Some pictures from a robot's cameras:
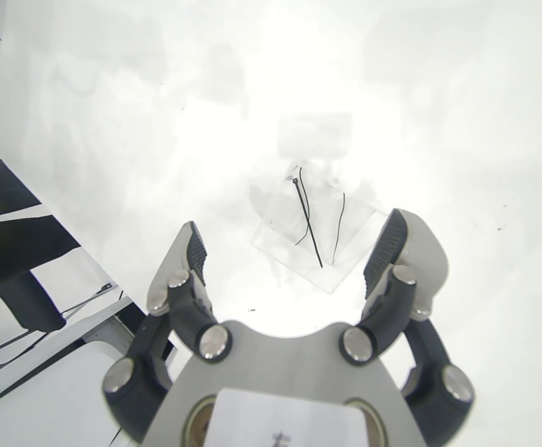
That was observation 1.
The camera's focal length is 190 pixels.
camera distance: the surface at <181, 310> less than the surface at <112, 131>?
Yes.
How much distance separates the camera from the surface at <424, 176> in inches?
6.4 inches.
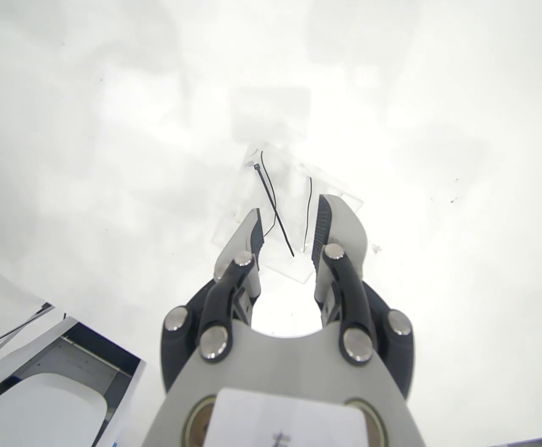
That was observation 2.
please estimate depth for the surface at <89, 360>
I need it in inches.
20.1 inches.
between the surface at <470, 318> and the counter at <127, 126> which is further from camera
The surface at <470, 318>.
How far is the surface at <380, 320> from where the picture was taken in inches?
2.7 inches.
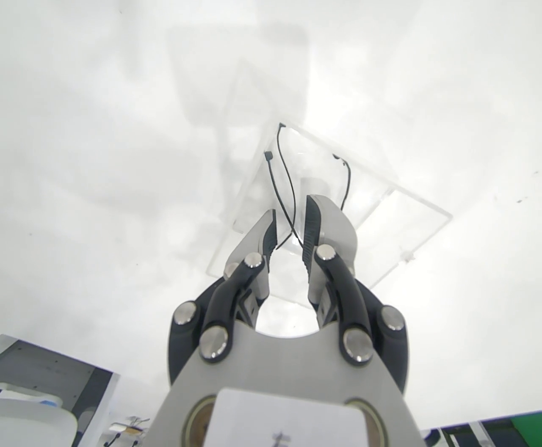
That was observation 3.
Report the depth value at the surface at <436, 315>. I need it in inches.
7.6 inches.
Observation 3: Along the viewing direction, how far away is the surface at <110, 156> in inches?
4.6 inches.
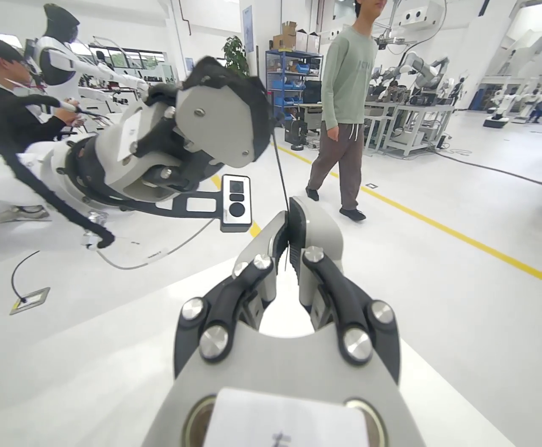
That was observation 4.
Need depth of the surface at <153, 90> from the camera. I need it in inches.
5.0 inches.
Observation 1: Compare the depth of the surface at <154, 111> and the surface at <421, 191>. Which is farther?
The surface at <154, 111>.
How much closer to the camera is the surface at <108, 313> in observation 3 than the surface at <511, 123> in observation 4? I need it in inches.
200.6 inches.
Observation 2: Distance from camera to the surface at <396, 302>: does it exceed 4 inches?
Yes.
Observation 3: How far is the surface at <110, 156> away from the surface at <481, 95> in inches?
8.4 inches.
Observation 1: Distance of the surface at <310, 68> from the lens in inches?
6.4 inches.
